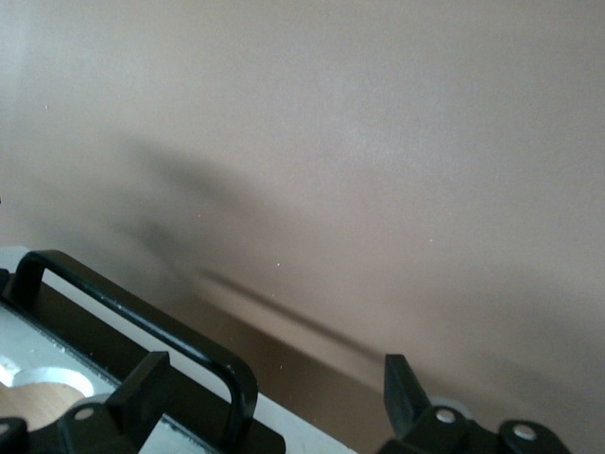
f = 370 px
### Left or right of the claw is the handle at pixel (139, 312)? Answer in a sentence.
To bring the tool in line with the handle at pixel (139, 312), nudge it left.

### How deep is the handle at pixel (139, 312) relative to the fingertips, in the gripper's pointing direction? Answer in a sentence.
The forward distance from the fingertips along the gripper's axis to the handle at pixel (139, 312) is 0.019 m.

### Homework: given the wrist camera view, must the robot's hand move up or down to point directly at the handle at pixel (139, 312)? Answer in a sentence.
To aim directly at the handle at pixel (139, 312), the end effector must shift, in its own camera frame, up.

